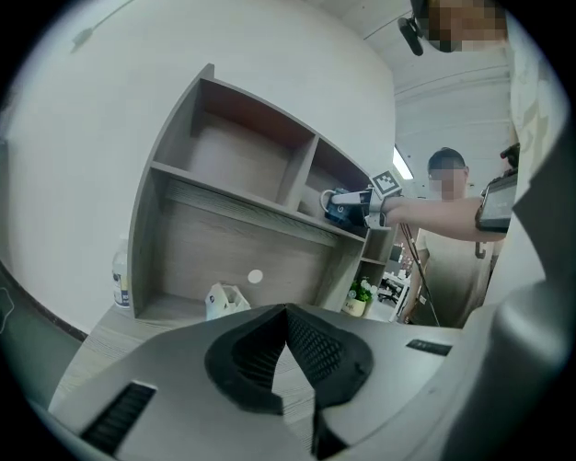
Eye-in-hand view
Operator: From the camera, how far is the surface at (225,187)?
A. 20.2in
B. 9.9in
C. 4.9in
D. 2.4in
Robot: B. 9.9in
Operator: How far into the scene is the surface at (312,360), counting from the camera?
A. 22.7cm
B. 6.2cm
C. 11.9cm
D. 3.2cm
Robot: B. 6.2cm
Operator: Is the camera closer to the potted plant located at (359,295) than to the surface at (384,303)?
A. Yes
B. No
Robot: A. Yes
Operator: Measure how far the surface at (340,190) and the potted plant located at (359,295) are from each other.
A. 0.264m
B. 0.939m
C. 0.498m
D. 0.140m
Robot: C. 0.498m
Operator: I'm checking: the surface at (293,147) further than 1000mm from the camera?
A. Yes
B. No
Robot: B. No
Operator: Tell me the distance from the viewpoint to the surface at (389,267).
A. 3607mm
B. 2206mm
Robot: B. 2206mm
